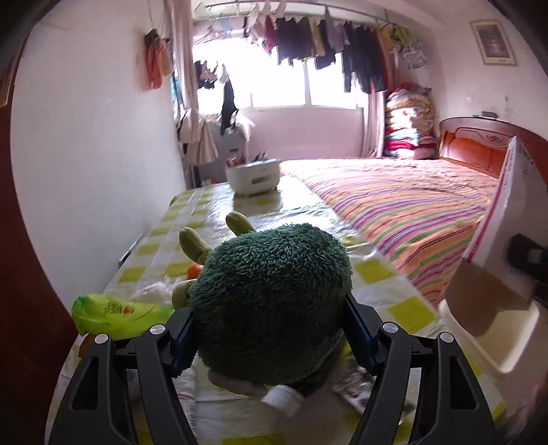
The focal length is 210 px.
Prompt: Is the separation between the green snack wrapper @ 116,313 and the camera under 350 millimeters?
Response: Yes

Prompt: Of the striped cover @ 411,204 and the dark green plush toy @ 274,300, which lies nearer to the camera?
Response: The dark green plush toy

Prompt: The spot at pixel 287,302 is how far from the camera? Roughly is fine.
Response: 84 millimeters

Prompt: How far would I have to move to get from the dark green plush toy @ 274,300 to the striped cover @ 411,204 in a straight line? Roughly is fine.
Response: 632 millimeters

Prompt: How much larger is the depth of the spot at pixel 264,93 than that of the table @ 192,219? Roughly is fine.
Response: 1691 millimeters

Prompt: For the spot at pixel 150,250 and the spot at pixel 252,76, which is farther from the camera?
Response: The spot at pixel 252,76

